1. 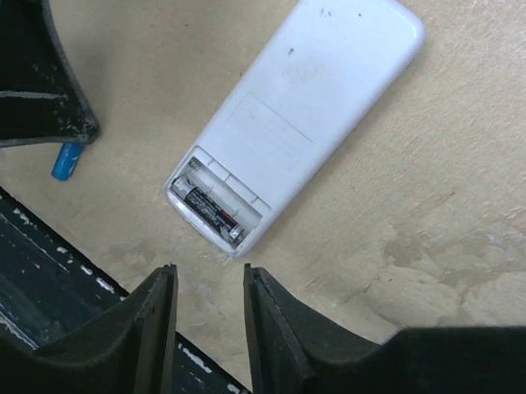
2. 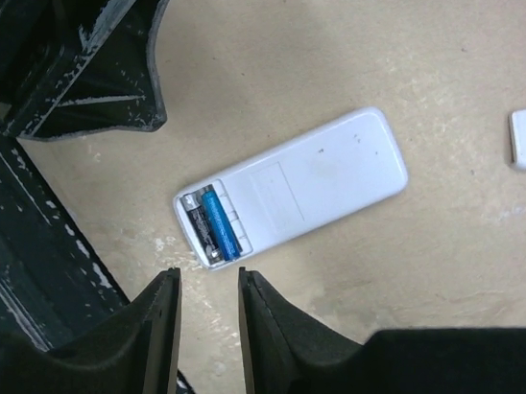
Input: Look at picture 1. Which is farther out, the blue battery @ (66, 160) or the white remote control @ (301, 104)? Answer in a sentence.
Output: When the blue battery @ (66, 160) and the white remote control @ (301, 104) are compared by camera distance, the farther is the blue battery.
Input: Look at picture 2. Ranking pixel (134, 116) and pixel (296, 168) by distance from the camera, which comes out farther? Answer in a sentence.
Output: Out of pixel (134, 116) and pixel (296, 168), the one further from the camera is pixel (296, 168).
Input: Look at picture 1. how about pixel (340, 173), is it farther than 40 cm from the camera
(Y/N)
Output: N
